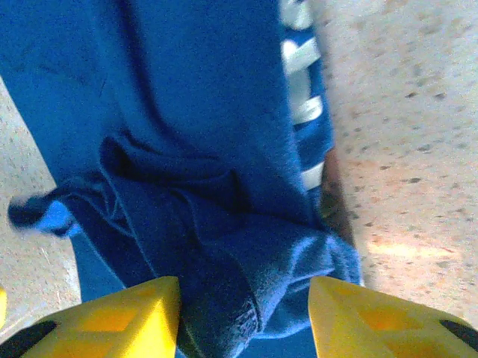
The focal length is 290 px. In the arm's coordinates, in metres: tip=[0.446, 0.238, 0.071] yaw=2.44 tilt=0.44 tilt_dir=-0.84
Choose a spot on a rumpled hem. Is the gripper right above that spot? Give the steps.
Rumpled hem: pixel (224, 224)
Spot straight below the gripper: (244, 290)
Error right in the picture ≈ -0.019 m
Error up in the picture ≈ 0.007 m
Picture right, in the arm's axes = (cos(yaw), sin(yaw)) = (cos(2.44), sin(2.44)) = (-0.764, 0.645)
Picture up, in the arm's axes = (-sin(yaw), cos(yaw)) = (-0.645, -0.764)
Move = error right × picture right + error up × picture up = -0.019 × (-0.764, 0.645) + 0.007 × (-0.645, -0.764) = (0.010, -0.018) m
New position = tip + move = (0.446, 0.238) + (0.010, -0.018) = (0.456, 0.220) m
Length of the move = √(0.010² + (-0.018)²) = 0.021 m
Lined up (within 0.02 m)? 0.021 ≥ 0.02, so no
